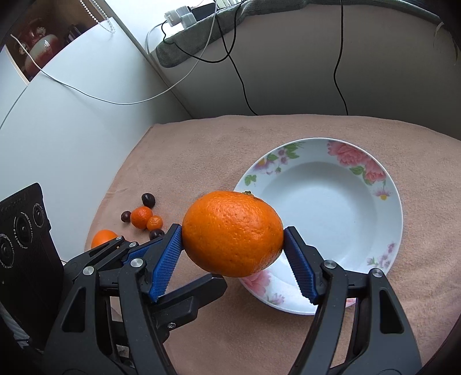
Looking at the large orange, how wide is it? A rough figure will do.
Somewhere near 6 centimeters.
Order the white floral plate and the peach cloth by distance to the camera: which is closest?
It's the white floral plate.
Estimate the real-world distance between the large orange at pixel x=232, y=234 and the peach cloth at pixel x=202, y=150. A rough figure will do.
I get 23 centimeters.
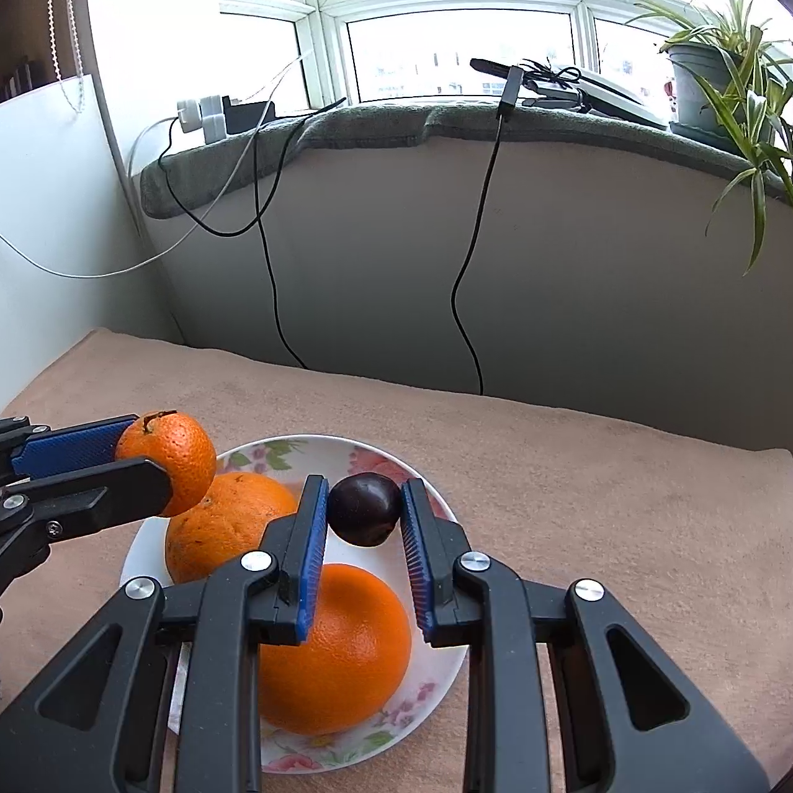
Looking at the dark purple plum, how wide is it? A rough figure will do.
Somewhere near 2 centimeters.
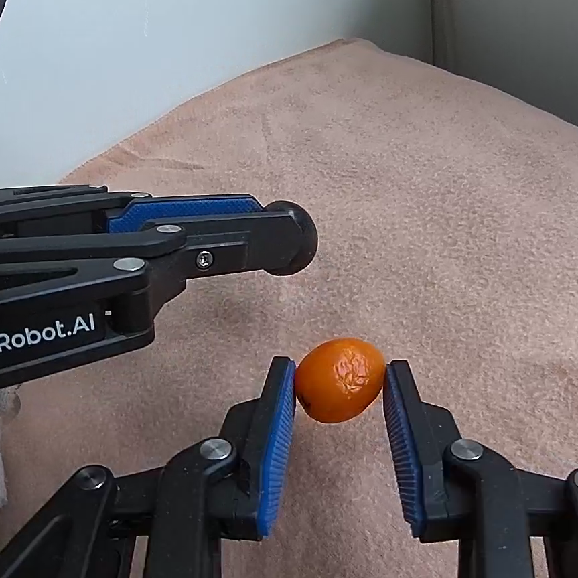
Looking at the mandarin, how wide is it? A rough figure will do.
Somewhere near 3 centimeters.
